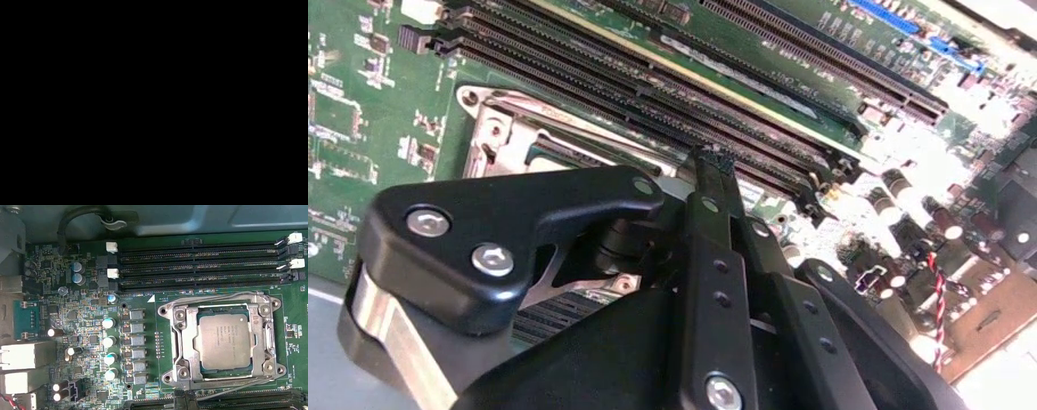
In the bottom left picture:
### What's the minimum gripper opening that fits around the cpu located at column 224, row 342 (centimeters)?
Around 4.4 cm, I'd say.

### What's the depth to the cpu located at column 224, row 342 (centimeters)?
Maybe 16.6 cm.

